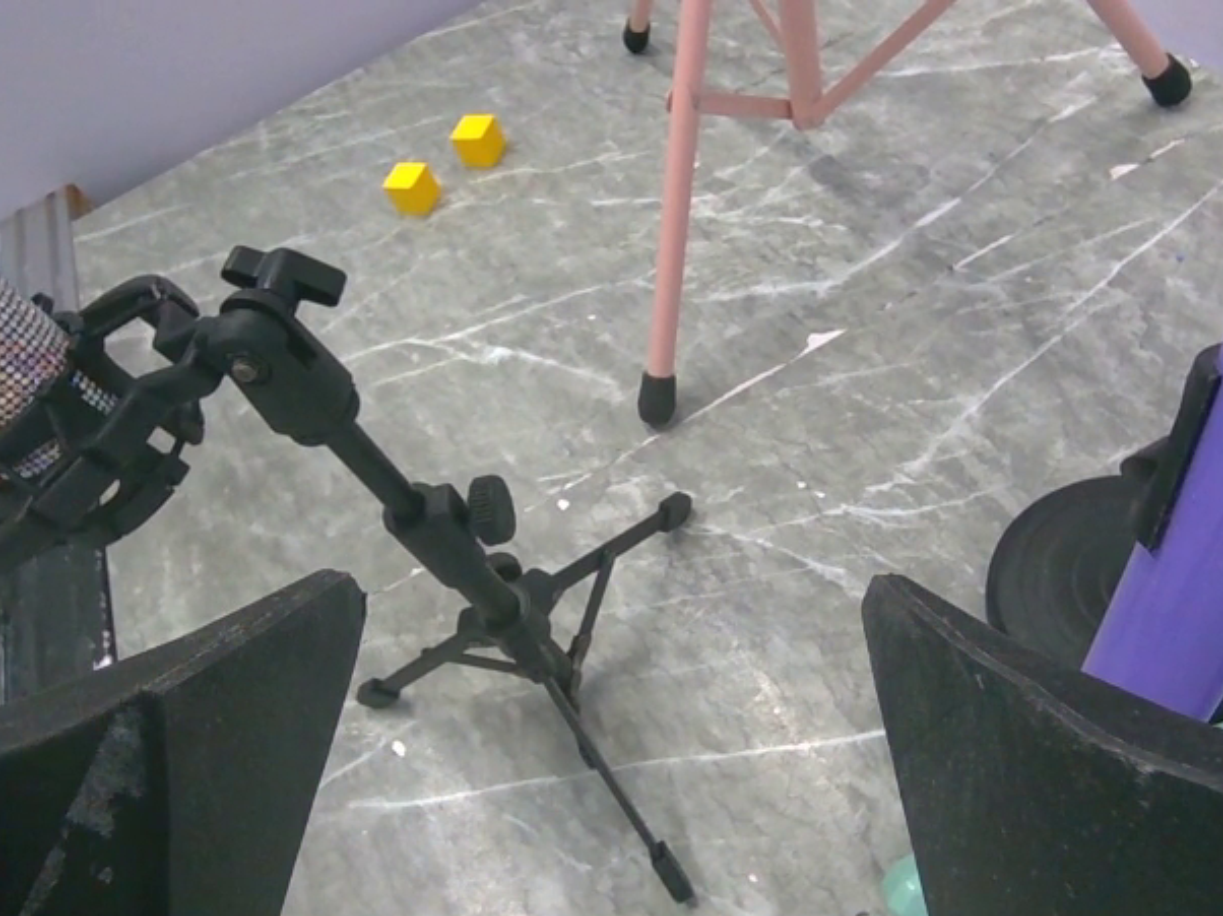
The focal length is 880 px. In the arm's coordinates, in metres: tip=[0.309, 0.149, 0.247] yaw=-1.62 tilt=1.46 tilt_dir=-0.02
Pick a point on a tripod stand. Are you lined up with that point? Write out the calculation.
Tripod stand: pixel (248, 344)
Spot straight below the gripper: (773, 861)
Offset right in the image ≈ -0.085 m
Offset up in the image ≈ 0.070 m
Image right, in the arm's axes = (cos(yaw), sin(yaw)) = (cos(-1.62), sin(-1.62)) = (-0.049, -0.999)
Image up, in the arm's axes = (-sin(yaw), cos(yaw)) = (0.999, -0.049)
Move = offset right × image right + offset up × image up = -0.085 × (-0.049, -0.999) + 0.070 × (0.999, -0.049) = (0.074, 0.081) m
New position = tip + move = (0.309, 0.149) + (0.074, 0.081) = (0.383, 0.230) m
Distance to move = √(0.074² + 0.081²) = 0.110 m
Lined up (within 0.02 m)? 0.110 ≥ 0.02, so no
